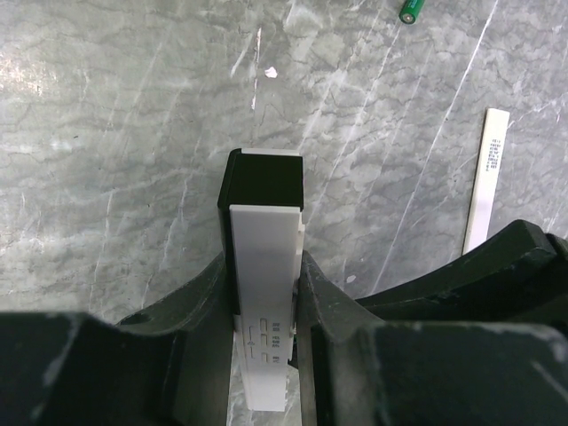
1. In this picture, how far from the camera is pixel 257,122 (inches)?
7.3 in
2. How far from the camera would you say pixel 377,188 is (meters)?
0.238 m
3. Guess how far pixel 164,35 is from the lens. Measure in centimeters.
15.4 cm
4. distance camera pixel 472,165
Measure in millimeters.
288 mm
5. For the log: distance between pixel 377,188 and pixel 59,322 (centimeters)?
22.3 cm
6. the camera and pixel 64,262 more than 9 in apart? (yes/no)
no
